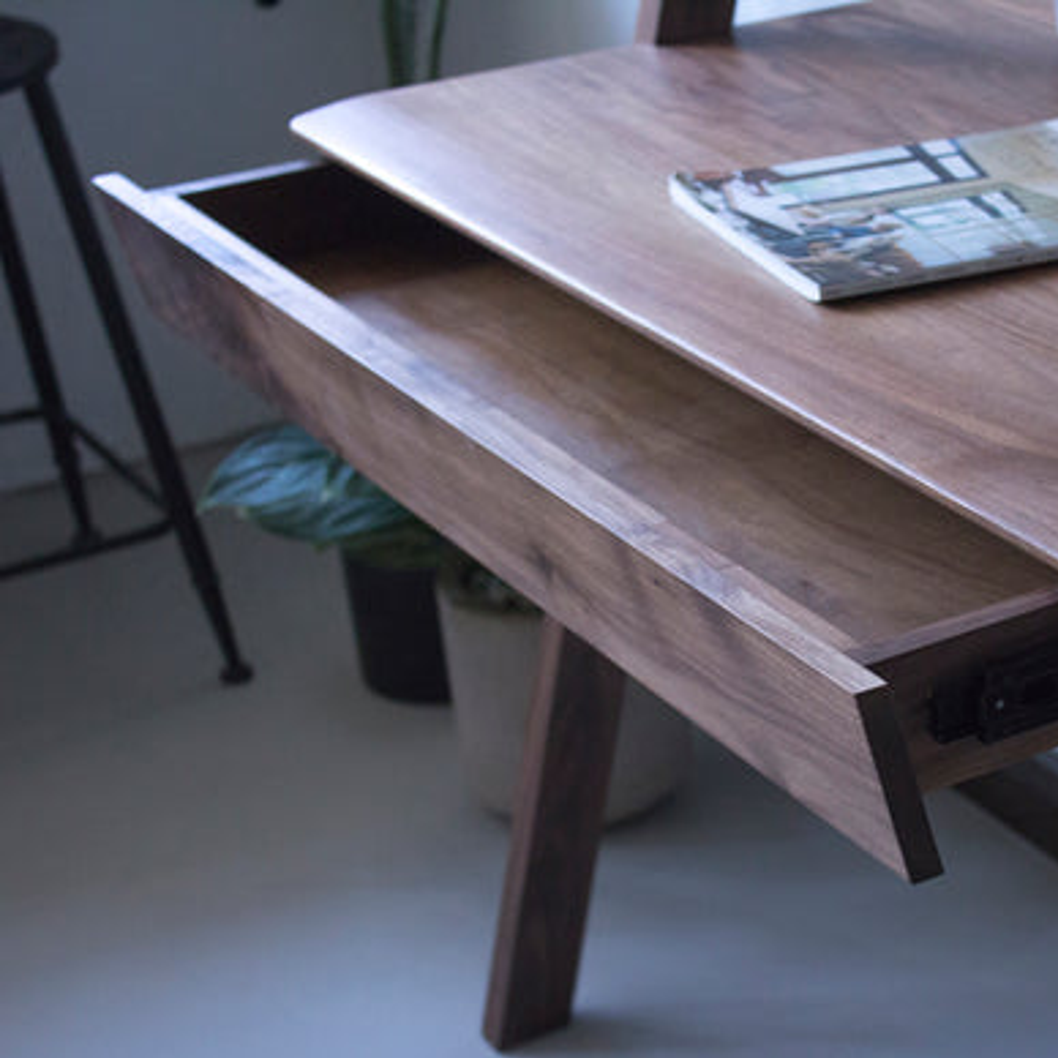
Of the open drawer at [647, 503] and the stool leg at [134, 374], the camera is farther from the stool leg.
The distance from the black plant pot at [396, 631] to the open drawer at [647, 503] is 974 millimeters.
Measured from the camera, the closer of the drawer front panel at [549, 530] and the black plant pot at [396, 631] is the drawer front panel.
